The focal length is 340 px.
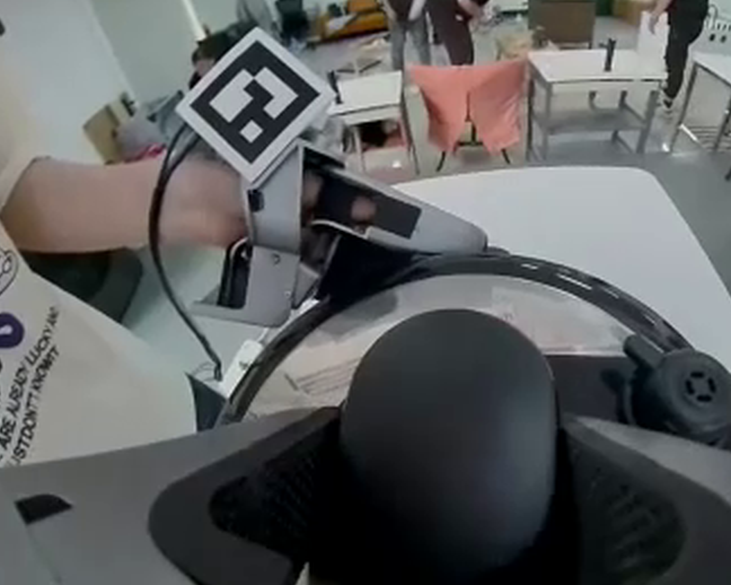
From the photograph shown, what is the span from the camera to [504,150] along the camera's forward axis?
210.8 centimetres

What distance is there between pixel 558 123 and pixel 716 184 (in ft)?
3.35

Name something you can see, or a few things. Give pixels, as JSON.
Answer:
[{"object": "black knob", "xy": [443, 409]}]

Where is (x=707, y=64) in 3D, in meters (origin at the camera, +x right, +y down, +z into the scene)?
(2.110, -1.431, 1.179)

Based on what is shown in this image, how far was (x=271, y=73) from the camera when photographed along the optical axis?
7.04 inches

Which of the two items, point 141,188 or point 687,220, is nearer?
point 141,188

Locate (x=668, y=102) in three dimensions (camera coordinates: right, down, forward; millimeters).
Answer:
(2552, -1611, 1913)

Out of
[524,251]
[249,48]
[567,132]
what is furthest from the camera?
[567,132]

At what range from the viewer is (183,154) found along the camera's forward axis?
0.21 meters

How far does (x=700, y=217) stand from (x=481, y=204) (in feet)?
5.21

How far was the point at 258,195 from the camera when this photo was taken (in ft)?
0.64

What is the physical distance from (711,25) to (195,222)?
5.87 m

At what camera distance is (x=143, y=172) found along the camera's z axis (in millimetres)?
232

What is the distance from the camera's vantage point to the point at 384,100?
1.59 meters

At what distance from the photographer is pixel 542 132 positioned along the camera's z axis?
1.61 m

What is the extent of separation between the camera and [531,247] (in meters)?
0.46

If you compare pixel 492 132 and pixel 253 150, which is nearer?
pixel 253 150

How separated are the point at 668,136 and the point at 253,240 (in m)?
2.76
